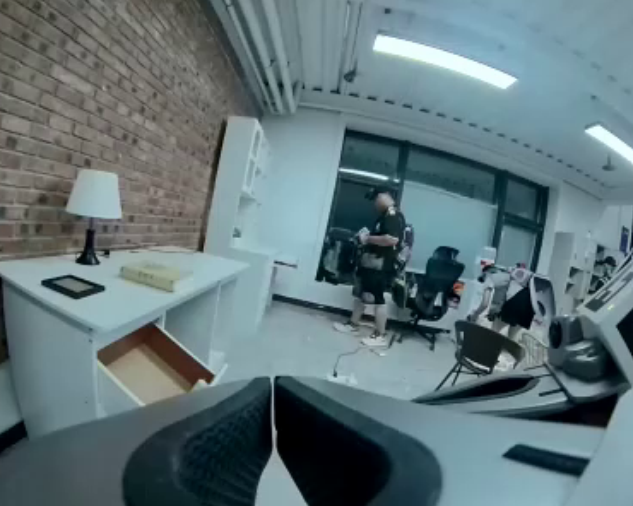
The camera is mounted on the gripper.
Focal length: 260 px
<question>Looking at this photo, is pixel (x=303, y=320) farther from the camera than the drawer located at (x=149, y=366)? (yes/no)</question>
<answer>Yes.</answer>
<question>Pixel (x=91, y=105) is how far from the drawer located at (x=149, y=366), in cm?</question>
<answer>It's about 106.2 cm.</answer>
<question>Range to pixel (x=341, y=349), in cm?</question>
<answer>The depth is 236.1 cm.</answer>
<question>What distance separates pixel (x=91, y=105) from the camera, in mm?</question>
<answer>Depth: 716 mm.</answer>
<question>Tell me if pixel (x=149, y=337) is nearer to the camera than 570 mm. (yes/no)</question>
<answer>No.</answer>
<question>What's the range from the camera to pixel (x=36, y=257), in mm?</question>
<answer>Its depth is about 612 mm.</answer>
